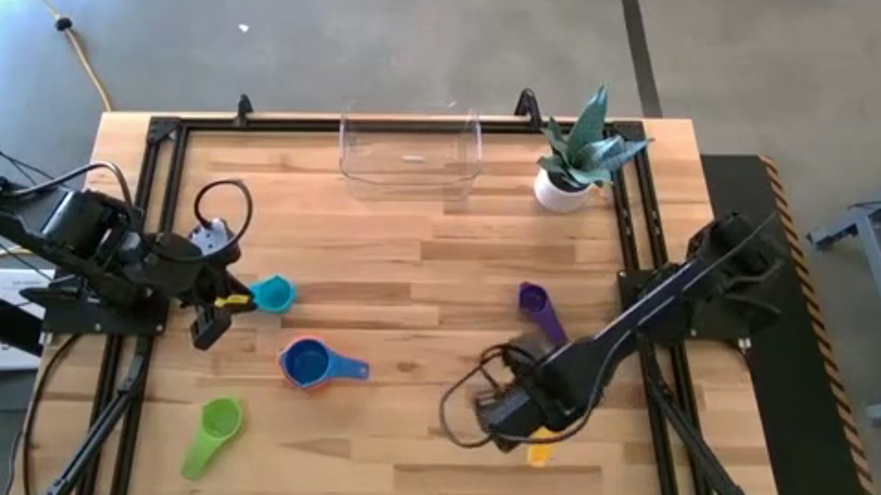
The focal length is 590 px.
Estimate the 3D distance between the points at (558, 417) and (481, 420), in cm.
14.6
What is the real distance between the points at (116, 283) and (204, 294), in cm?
25.4
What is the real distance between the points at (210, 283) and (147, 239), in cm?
13.4
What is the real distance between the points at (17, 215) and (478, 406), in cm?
62.8
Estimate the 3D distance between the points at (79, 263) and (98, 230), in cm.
4.1
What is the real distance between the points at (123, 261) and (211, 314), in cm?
11.6
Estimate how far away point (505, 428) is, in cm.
69.8
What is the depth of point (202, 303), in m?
0.715
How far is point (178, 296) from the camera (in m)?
0.715
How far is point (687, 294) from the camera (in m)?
0.635
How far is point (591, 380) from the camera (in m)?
0.663
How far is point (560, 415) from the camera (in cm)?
69.8
